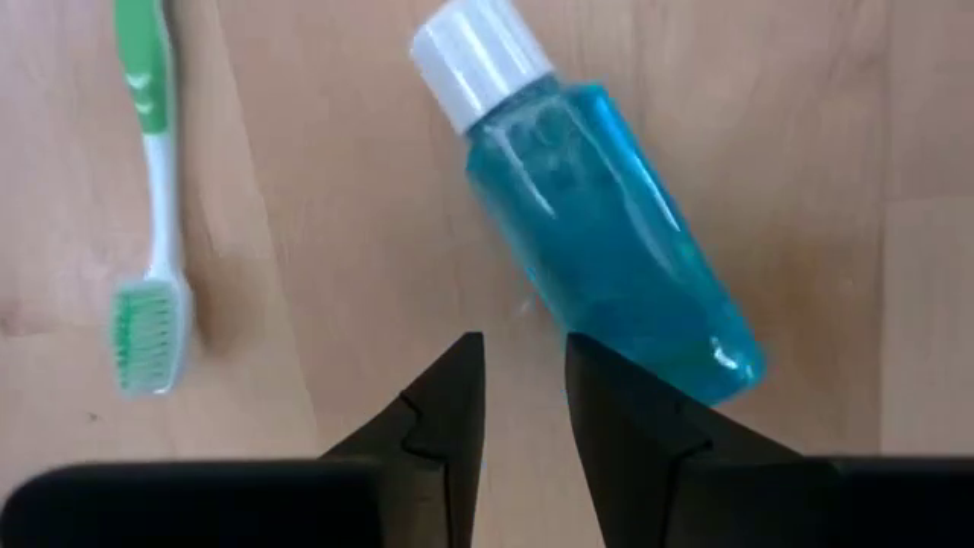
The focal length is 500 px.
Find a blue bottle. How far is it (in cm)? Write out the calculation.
Pixel: (592, 229)
Edges: (512, 247), (649, 164)
Size in the image = sqrt((649 - 512)^2 + (247 - 164)^2) = 160 px
Real size ≈ 3.1 cm
Distance = focal length * real size / size in the image = 500 * 3.1 / 160 = 9.7 cm
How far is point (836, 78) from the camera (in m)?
0.10
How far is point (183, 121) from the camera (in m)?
0.12
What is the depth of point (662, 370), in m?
0.10
